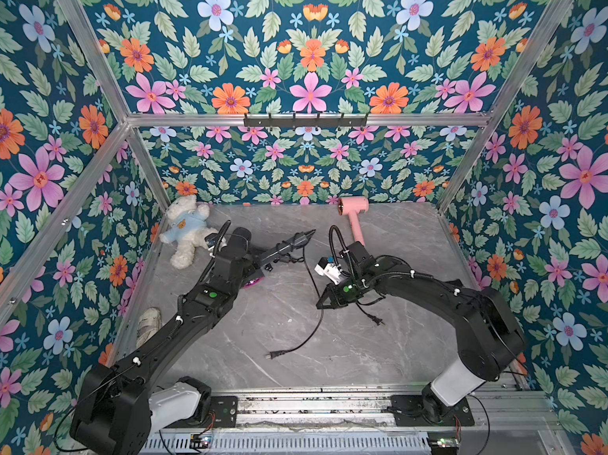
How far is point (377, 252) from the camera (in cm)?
109.2
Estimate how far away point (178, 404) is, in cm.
57.1
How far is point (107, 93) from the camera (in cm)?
86.5
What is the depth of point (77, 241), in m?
0.769
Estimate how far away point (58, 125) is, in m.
0.705
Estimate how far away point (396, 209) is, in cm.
122.9
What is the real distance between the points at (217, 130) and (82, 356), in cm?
78.7
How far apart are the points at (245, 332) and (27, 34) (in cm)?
89.2
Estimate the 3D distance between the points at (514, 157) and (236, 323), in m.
0.997
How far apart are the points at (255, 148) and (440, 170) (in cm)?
72.5
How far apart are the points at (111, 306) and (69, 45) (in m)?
0.729
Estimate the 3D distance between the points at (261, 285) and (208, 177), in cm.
49.2
